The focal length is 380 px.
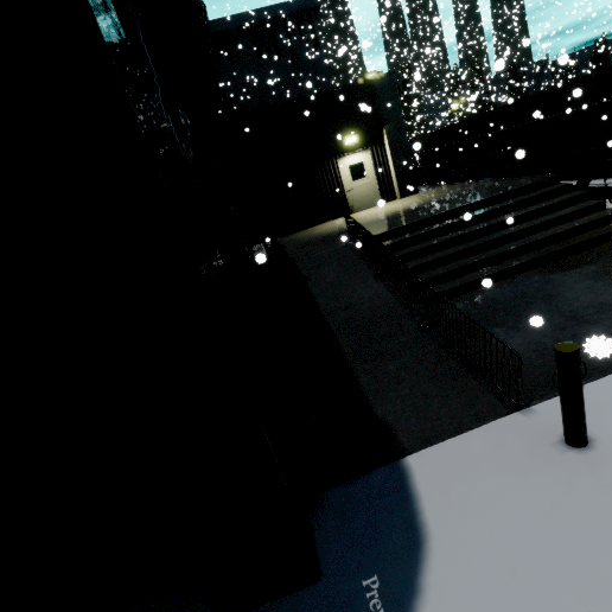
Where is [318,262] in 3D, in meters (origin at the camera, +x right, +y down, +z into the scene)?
(0.39, -1.15, 9.94)

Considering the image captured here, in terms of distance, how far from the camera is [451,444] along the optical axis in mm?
4450

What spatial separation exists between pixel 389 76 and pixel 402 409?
1507 cm

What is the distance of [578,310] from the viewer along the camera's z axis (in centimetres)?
642

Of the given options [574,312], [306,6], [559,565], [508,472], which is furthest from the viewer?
[306,6]

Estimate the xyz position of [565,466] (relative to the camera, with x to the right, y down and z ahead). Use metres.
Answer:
(2.61, 1.60, 3.67)

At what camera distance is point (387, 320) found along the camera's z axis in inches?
277

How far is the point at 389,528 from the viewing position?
12.2 ft

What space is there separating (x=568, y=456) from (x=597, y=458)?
24cm

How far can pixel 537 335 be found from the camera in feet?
20.0

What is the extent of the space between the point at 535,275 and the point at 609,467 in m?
5.79

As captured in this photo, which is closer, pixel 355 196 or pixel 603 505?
pixel 603 505

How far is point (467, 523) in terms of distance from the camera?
3.48m

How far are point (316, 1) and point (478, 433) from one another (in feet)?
109

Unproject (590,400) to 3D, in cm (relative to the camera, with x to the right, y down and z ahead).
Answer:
(342, 112, 437)

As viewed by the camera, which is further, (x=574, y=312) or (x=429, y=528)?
(x=574, y=312)

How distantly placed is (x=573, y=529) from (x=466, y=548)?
2.96ft

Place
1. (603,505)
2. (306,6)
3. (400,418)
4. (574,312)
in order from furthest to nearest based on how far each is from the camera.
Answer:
(306,6) > (574,312) > (400,418) > (603,505)

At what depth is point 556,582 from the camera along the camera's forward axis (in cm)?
283

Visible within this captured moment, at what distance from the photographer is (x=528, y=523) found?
3.30 metres

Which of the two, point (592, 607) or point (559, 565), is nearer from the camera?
point (592, 607)

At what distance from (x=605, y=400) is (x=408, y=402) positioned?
232 centimetres

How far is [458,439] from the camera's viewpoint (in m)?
4.48
